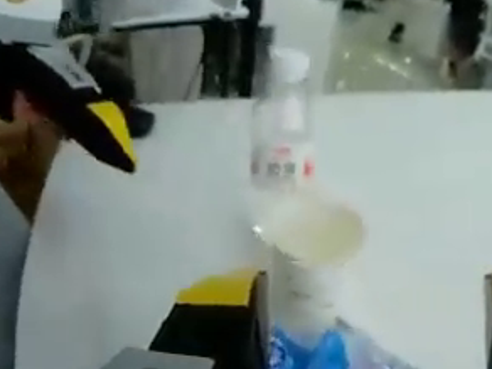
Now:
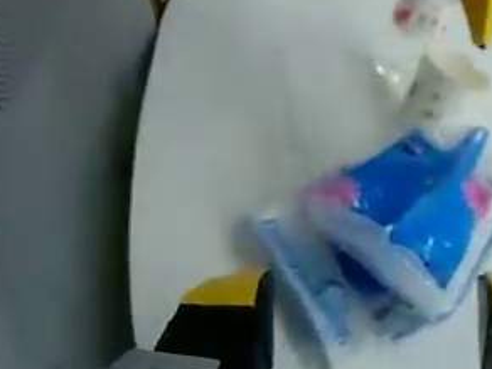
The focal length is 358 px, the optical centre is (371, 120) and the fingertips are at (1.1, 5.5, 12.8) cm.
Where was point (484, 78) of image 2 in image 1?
[357, 230]
